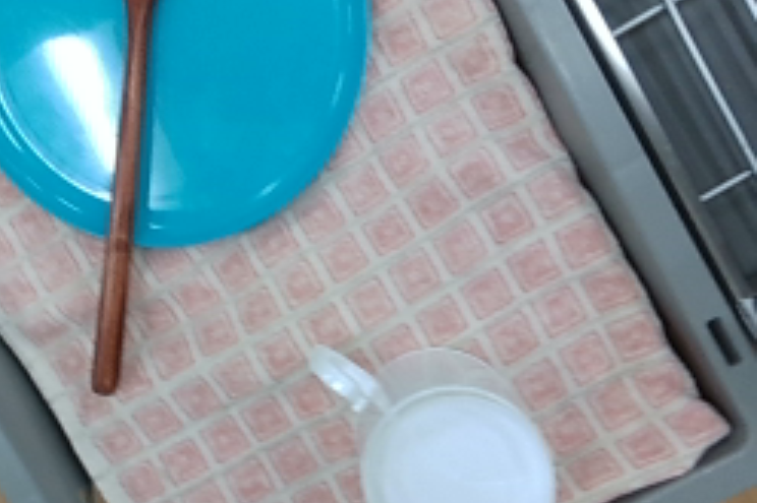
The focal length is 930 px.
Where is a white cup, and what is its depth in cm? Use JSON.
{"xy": [453, 470], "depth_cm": 33.1}
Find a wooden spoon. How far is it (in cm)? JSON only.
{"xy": [126, 187], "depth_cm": 38.9}
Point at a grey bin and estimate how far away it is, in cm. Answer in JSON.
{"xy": [7, 440], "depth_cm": 39.9}
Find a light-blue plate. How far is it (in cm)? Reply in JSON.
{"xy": [239, 80], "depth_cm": 38.7}
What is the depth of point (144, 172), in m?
0.396
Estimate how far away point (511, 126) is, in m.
0.386
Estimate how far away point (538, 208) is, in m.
0.380
